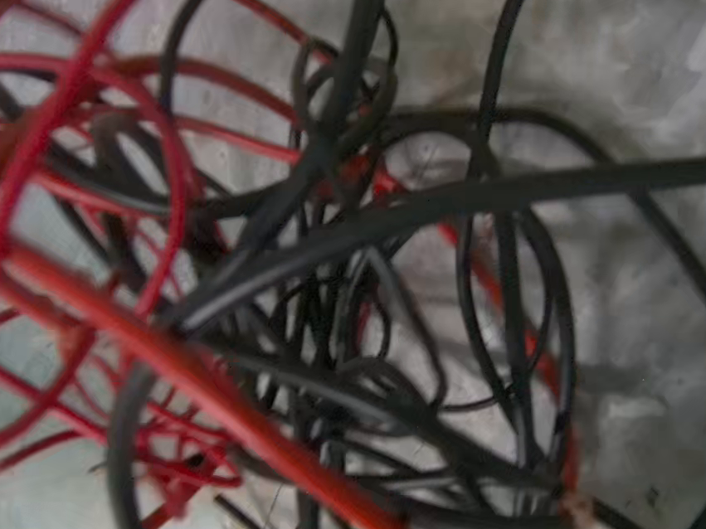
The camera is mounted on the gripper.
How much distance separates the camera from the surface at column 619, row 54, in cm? I'd say 10.3 cm.
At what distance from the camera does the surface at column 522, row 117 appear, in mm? Roughly 116 mm from the viewpoint.
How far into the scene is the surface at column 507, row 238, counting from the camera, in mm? It's 106 mm away.
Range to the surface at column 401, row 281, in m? It's roughly 0.137 m from the lens.
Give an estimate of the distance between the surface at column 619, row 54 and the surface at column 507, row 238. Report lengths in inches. 1.6 in
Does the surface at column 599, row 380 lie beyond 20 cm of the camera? Nope
